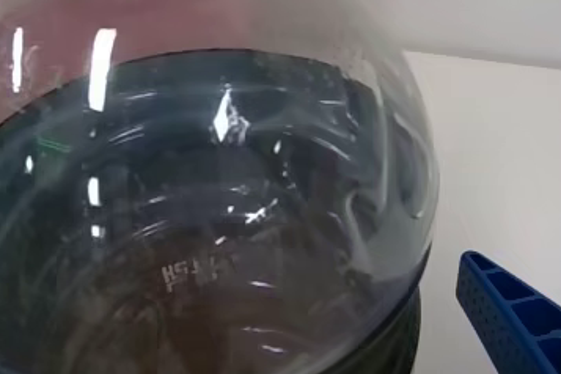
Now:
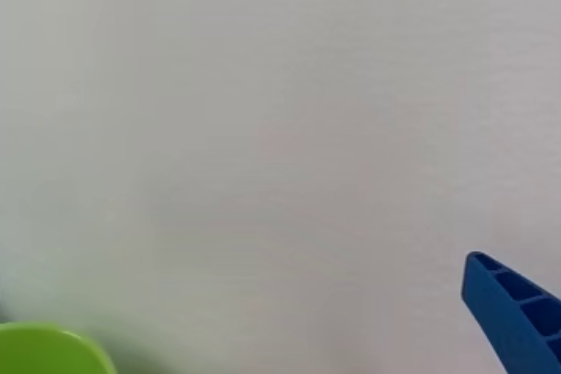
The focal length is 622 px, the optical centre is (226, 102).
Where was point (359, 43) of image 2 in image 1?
out of view
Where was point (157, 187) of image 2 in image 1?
out of view
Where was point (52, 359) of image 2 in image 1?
out of view
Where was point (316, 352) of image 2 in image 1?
out of view
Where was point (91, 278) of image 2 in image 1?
out of view
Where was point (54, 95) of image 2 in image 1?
out of view
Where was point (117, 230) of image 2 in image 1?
out of view
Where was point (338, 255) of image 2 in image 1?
out of view
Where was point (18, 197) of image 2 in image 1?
out of view
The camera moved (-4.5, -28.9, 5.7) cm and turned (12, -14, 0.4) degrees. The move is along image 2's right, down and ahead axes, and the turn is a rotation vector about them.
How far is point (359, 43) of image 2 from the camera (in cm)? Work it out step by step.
In image 1: out of view, so can't triangulate
Depth by eye: about 20.6 cm
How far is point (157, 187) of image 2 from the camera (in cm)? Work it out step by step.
In image 1: out of view, so can't triangulate
Depth by eye: about 28.3 cm
